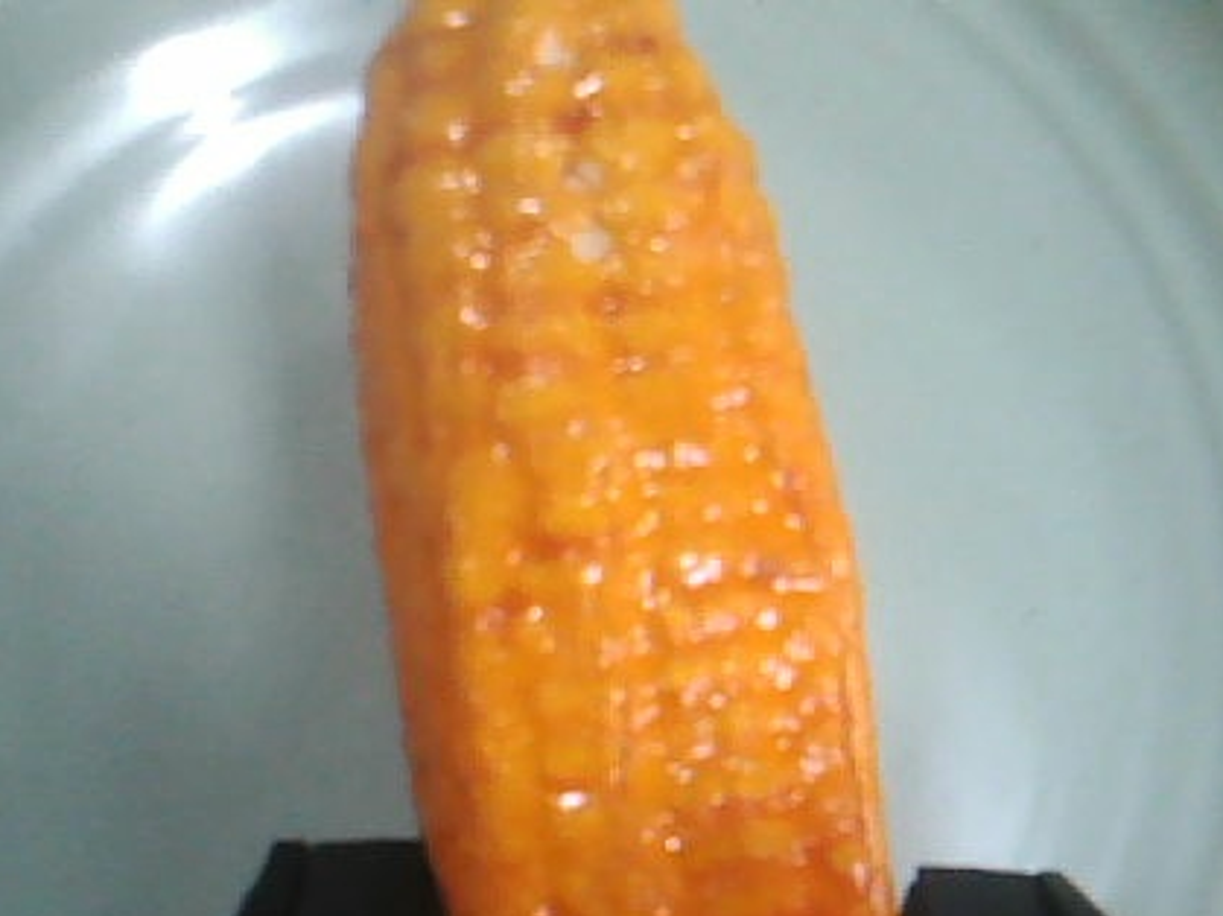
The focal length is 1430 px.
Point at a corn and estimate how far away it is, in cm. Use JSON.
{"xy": [620, 584], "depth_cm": 9.5}
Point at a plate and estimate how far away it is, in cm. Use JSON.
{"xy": [1201, 584], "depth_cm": 15.3}
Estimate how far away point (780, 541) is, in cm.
9.9
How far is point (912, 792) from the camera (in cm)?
15.1
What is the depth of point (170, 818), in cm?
13.9
